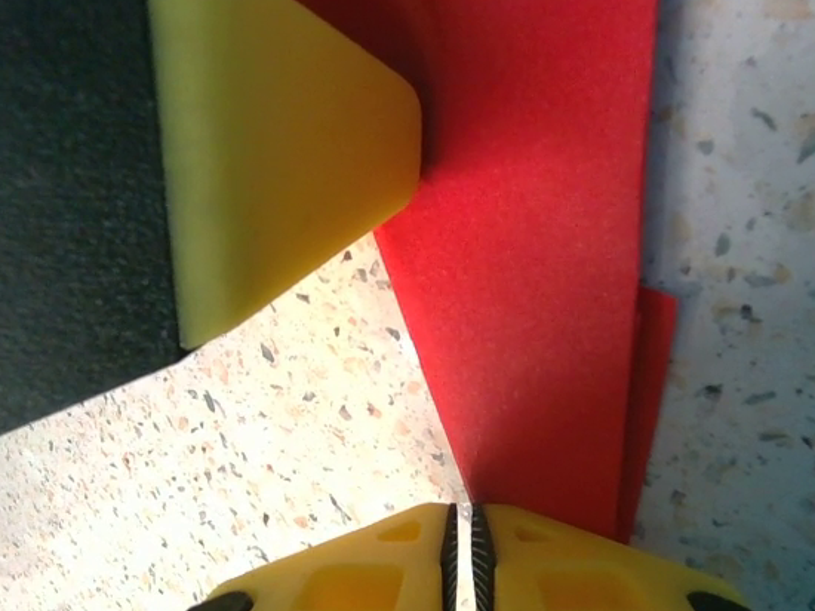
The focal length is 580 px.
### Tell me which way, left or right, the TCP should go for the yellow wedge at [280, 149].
left

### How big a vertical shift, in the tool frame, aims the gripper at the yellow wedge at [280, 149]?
Looks like 6.2 centimetres up.

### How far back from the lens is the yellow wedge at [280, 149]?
Maybe 5.4 centimetres.

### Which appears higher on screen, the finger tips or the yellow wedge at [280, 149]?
In the frame, the yellow wedge at [280, 149] appears higher than the finger tips.

